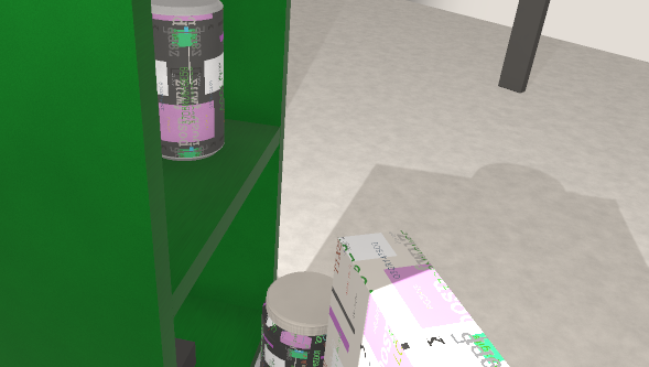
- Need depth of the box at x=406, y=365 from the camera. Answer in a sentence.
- Looking through the camera, the box at x=406, y=365 is about 363 mm away.
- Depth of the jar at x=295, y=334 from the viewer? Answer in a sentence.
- The photo places the jar at x=295, y=334 at a depth of 531 mm.
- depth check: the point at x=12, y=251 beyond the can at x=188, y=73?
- No
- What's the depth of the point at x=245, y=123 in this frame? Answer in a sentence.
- The photo places the point at x=245, y=123 at a depth of 547 mm.
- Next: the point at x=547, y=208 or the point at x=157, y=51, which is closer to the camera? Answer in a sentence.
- Of the point at x=547, y=208 and the point at x=157, y=51, the lower depth value goes to the point at x=157, y=51.
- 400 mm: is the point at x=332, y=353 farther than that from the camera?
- Yes
